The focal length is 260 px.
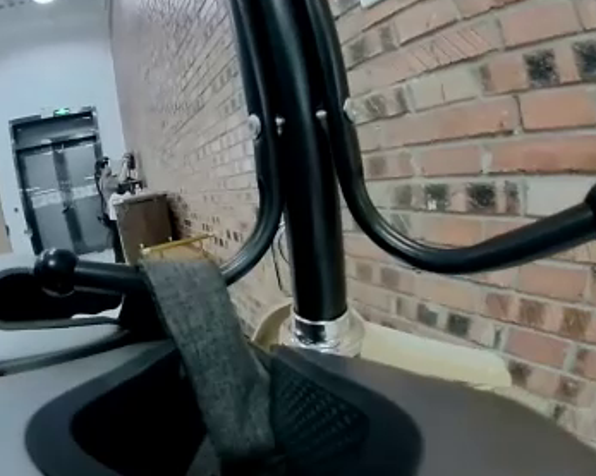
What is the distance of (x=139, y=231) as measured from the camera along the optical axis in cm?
171.9

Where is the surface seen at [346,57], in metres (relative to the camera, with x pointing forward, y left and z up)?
(0.485, -0.118, 0.373)

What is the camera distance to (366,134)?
0.52 m

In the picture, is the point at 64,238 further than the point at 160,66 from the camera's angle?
Yes

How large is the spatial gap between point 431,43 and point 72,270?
540 mm

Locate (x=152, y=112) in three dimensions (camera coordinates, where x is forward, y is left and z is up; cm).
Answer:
(184.8, 122.5, 110.1)

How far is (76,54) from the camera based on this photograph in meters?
3.09

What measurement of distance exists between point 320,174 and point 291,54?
6.0cm

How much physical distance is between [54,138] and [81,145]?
59.0 cm

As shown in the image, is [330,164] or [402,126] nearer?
[330,164]

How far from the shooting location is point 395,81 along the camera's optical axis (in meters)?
0.43

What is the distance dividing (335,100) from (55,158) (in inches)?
229.09

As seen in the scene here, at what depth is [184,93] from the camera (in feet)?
3.87

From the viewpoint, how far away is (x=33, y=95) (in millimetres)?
2812

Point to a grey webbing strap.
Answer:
(201, 351)

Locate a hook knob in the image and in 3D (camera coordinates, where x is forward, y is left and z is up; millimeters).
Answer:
(54,268), at (82, 105, -16)

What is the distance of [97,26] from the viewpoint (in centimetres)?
314.3

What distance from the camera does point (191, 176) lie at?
141.5cm

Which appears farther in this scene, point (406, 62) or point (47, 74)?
point (47, 74)
